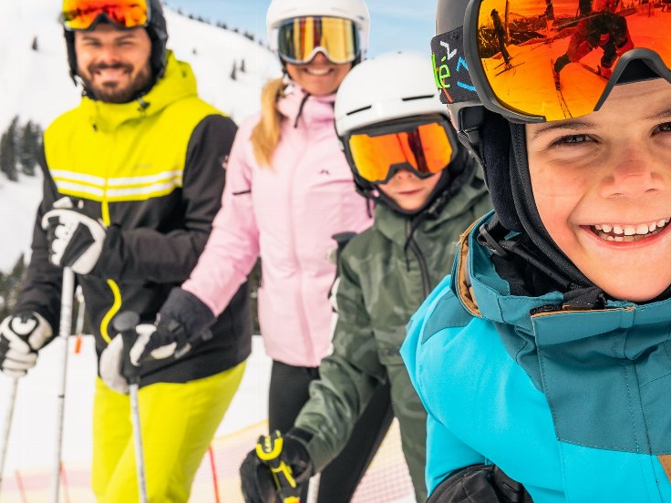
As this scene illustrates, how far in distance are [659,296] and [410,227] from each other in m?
1.34

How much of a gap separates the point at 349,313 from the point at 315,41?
137 cm

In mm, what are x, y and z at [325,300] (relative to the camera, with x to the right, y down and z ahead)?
(-36, 182, 3185)

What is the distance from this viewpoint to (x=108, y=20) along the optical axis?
357 centimetres

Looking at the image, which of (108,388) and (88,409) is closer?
(108,388)

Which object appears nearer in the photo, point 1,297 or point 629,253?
point 629,253

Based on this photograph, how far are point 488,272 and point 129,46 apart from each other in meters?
2.64

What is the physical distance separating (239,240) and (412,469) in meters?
1.20

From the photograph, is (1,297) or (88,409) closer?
(88,409)

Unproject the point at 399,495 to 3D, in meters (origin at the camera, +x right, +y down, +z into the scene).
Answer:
(0.50, 1.87, 6.49)

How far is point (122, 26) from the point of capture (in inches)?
141

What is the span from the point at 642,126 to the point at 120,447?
2.97 metres

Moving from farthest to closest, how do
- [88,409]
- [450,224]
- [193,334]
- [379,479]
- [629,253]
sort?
[88,409]
[379,479]
[193,334]
[450,224]
[629,253]

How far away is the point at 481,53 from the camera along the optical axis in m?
1.32

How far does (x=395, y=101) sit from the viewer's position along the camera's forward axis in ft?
8.66

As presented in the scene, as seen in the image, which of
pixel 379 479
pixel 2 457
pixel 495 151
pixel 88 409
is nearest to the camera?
pixel 495 151

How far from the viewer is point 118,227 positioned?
3.50 meters

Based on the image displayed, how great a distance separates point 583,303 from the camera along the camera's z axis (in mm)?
1202

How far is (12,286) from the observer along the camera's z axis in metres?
54.7

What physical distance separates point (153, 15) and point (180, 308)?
1.30 m

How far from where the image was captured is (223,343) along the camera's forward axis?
3550 mm

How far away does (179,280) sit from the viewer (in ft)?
11.5

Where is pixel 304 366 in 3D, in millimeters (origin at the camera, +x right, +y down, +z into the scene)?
(-113, 443, 3294)
